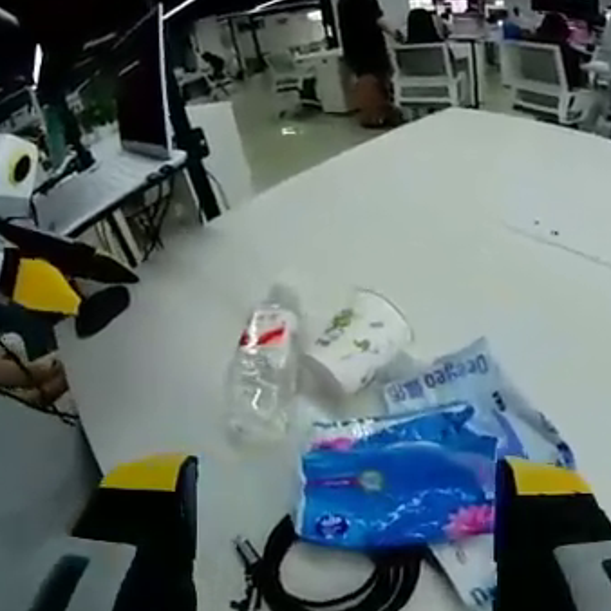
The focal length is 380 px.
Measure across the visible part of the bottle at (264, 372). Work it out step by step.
True size ≈ 6.0 cm
Edges: (228, 369), (296, 376)
Size in the image = √((296 - 228)² + (376 - 369)²) = 68 px
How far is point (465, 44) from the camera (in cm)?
281.6
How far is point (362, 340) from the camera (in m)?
0.310
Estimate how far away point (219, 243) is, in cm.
58.8
